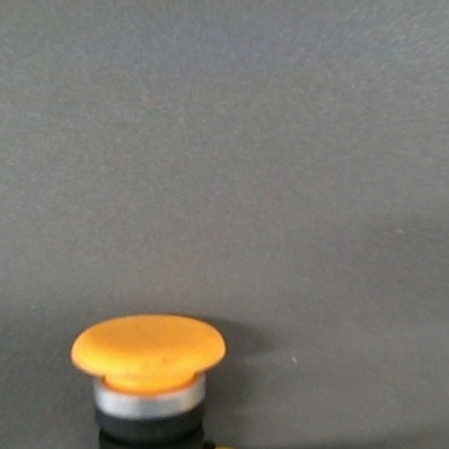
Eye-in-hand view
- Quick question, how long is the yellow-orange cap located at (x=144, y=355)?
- 40 millimeters.
